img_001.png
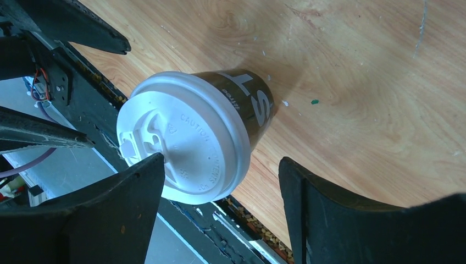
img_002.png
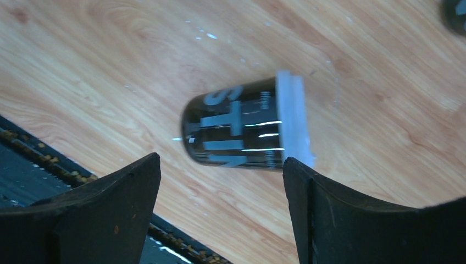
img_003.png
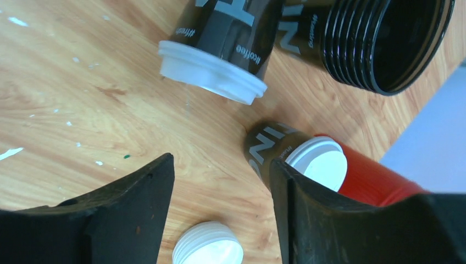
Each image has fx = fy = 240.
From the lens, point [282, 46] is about 23.6 centimetres away.
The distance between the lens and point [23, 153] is 19.2 centimetres.
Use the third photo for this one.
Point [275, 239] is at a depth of 43.9 centimetres.
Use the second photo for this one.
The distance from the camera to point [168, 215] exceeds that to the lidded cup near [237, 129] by 11.7 centimetres.
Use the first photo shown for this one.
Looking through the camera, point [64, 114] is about 42.2 centimetres away.
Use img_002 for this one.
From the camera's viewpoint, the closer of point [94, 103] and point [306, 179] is point [306, 179].
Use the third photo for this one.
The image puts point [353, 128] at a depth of 41.0 centimetres.
